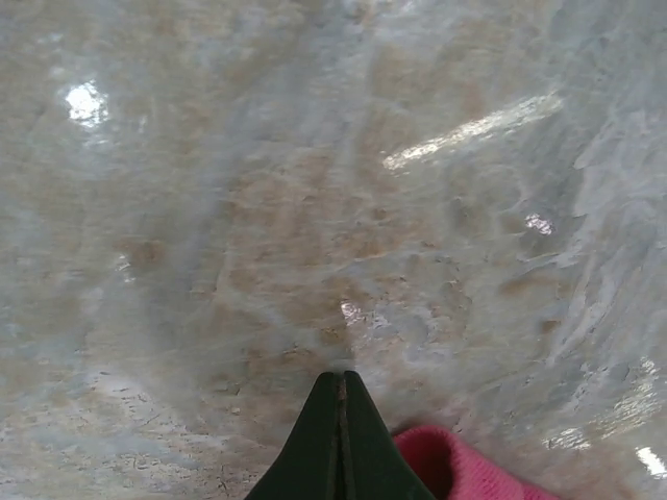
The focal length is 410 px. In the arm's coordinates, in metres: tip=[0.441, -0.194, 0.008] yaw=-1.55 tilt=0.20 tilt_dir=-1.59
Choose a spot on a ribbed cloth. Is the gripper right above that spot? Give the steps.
Ribbed cloth: pixel (448, 466)
Where the gripper would land: (338, 391)
Error right in the picture ≈ 0.028 m
Error up in the picture ≈ -0.024 m
Picture right, in the arm's axes = (cos(yaw), sin(yaw)) = (cos(-1.55), sin(-1.55)) = (0.021, -1.000)
Picture up, in the arm's axes = (-sin(yaw), cos(yaw)) = (1.000, 0.021)
Move = error right * picture right + error up * picture up = 0.028 * (0.021, -1.000) + (-0.024) * (1.000, 0.021) = (-0.023, -0.029) m
Target = tip + move = (0.441, -0.194) + (-0.023, -0.029) = (0.418, -0.223) m
Distance to move = sqrt((-0.023)^2 + (-0.029)^2) = 0.037 m
Lined up (within 0.02 m)? 0.037 >= 0.02, so no
